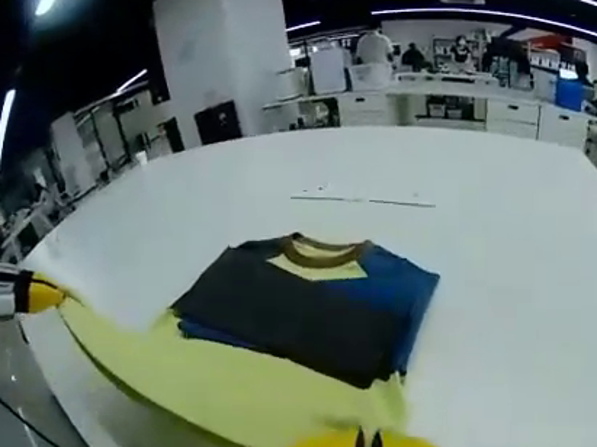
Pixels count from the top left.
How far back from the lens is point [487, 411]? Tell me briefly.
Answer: Seen from the camera, point [487, 411] lies at a depth of 7.2 inches.
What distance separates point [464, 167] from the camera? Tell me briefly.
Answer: The distance between the lens and point [464, 167] is 24.3 inches.
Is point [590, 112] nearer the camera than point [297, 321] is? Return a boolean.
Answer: False
